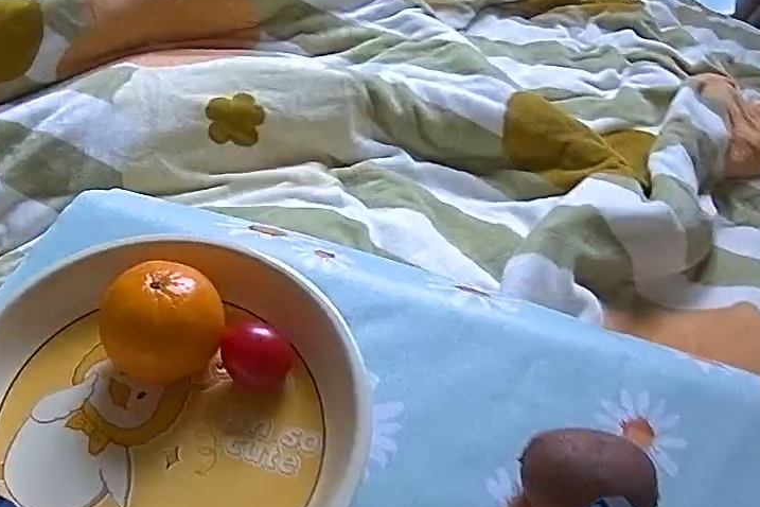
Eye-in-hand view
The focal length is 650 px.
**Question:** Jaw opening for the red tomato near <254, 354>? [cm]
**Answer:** About 3.4 cm across.

